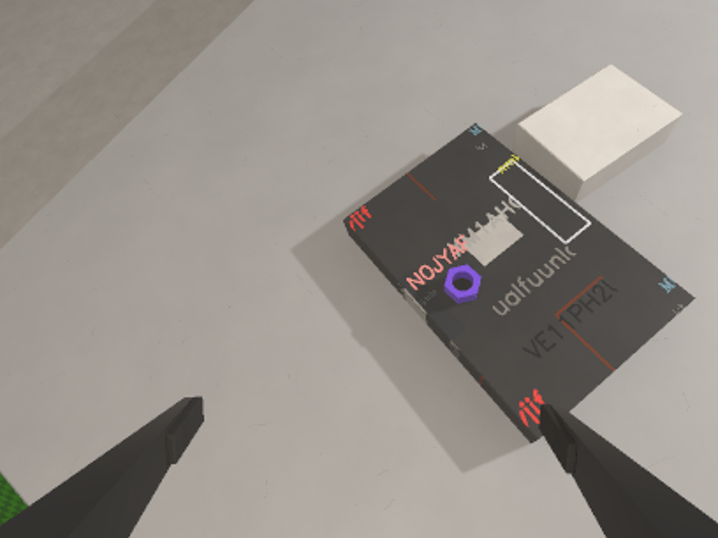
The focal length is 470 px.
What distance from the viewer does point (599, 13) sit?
38.8 centimetres

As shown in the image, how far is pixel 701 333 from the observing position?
27.6cm

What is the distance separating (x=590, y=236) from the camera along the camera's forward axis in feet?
0.943

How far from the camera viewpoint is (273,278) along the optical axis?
1.107 feet

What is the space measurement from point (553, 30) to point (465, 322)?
278 millimetres

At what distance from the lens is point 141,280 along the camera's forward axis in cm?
35.5

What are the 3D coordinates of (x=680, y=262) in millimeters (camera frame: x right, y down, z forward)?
(202, -4, 294)

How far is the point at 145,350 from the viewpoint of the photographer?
13.05 inches

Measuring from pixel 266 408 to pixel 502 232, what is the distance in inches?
7.31

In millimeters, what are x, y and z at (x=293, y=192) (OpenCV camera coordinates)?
(-51, -60, 365)

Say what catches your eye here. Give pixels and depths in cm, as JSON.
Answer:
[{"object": "nut", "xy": [467, 275], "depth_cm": 28.4}, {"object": "book", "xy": [528, 269], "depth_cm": 28.6}, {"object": "block", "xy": [593, 132], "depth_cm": 30.6}]

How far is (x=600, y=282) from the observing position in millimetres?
275

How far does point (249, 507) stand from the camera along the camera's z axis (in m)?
0.280
